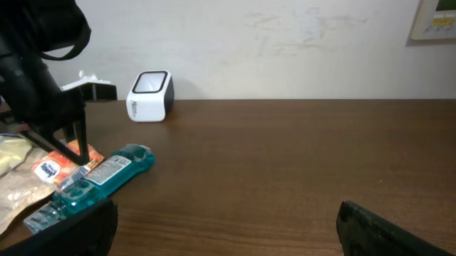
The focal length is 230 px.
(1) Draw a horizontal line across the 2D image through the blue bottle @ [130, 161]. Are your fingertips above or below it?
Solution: below
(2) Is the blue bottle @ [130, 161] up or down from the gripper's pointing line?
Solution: down
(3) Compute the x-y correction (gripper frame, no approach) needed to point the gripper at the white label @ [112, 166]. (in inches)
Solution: 6.7 in left; 4.9 in down
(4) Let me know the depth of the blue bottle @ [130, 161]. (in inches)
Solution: roughly 14.0 in
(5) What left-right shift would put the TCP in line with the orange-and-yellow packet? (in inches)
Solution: 9.3 in left
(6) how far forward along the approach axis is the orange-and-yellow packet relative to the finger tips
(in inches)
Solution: roughly 7.5 in
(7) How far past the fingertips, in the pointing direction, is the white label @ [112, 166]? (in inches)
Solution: roughly 8.5 in
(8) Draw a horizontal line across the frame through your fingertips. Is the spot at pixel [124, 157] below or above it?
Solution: above
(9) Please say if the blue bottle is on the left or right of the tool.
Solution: left
